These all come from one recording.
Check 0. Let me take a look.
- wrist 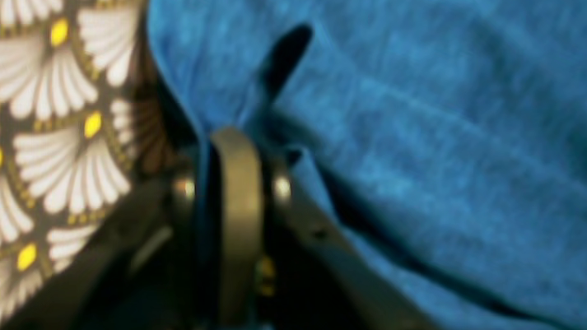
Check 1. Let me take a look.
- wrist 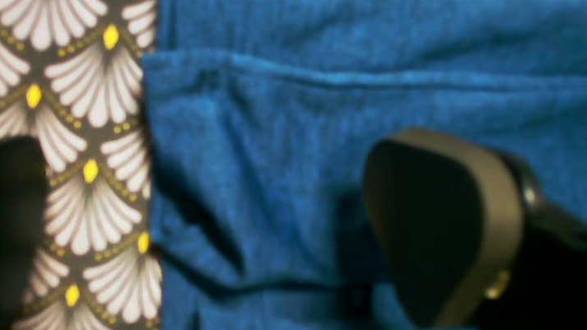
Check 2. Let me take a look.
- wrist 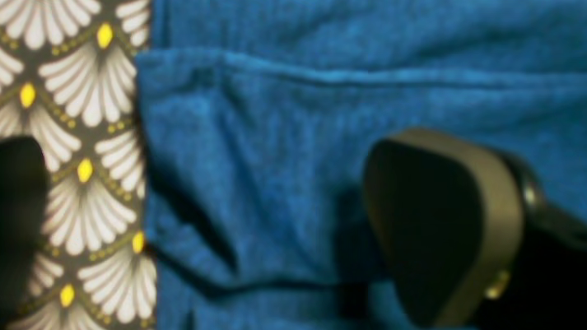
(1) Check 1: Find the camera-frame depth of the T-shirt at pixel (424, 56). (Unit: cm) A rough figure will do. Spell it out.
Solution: Fourteen centimetres
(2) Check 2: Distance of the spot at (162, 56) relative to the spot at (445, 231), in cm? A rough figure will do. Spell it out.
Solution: Eight centimetres
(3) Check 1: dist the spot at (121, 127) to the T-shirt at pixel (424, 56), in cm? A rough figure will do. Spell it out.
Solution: Nine centimetres
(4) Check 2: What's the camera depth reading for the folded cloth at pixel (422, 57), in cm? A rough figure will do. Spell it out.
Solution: Fourteen centimetres
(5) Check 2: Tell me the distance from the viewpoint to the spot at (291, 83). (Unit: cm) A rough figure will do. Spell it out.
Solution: Thirteen centimetres
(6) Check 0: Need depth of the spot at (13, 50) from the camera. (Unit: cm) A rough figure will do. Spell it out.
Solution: Eleven centimetres
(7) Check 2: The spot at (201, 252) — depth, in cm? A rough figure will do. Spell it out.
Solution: Twelve centimetres
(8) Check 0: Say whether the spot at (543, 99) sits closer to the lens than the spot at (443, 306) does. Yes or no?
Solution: No
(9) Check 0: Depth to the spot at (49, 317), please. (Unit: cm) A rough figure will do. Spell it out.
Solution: Six centimetres
